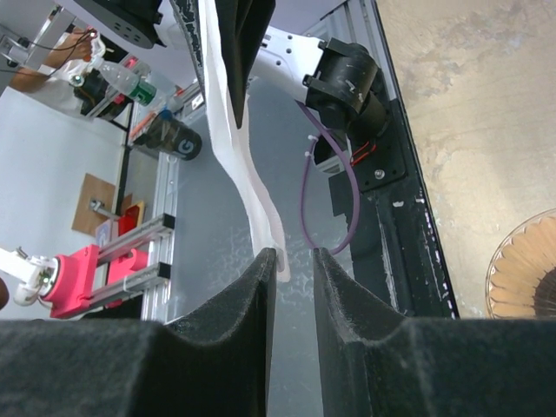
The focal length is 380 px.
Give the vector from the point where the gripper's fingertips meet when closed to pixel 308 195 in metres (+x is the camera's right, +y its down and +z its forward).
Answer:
(0.042, -0.037, 0.432)

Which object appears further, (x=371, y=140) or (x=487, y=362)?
(x=371, y=140)

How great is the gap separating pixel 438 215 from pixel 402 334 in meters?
0.443

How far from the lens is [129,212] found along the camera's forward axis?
8.896 feet

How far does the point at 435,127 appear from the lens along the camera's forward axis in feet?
1.596

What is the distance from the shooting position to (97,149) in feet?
9.428

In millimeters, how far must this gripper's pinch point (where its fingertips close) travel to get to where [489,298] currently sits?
176

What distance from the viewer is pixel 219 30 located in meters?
0.157

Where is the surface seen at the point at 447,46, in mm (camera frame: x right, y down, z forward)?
(238, -227, 517)

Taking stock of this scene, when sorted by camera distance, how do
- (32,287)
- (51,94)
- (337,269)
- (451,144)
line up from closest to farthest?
(337,269) → (451,144) → (32,287) → (51,94)

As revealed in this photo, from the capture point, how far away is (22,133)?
2.444m

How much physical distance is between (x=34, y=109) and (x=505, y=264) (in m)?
3.004

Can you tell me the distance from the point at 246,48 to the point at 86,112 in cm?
155.9

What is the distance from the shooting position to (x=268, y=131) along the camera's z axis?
0.705 metres

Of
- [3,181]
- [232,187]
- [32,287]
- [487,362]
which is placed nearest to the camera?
[487,362]

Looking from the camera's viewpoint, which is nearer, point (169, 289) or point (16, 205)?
point (169, 289)

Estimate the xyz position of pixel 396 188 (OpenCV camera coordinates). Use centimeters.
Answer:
(15.6, -2.6, 48.8)

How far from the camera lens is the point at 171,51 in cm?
95.7

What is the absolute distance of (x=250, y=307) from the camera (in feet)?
0.284

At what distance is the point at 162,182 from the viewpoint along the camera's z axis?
90.4 cm

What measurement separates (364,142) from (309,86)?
0.135 m

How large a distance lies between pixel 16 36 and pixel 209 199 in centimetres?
68.2

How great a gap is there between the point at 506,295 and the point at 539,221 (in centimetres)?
5.5

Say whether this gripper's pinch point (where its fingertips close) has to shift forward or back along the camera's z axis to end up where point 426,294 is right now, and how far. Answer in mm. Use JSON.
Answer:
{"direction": "forward", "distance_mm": 266}

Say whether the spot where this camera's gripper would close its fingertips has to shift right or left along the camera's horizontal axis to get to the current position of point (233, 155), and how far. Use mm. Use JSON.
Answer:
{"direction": "left", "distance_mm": 26}

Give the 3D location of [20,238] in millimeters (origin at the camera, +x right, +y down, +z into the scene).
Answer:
(-1469, 172, 2214)

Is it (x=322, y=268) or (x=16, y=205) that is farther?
(x=16, y=205)
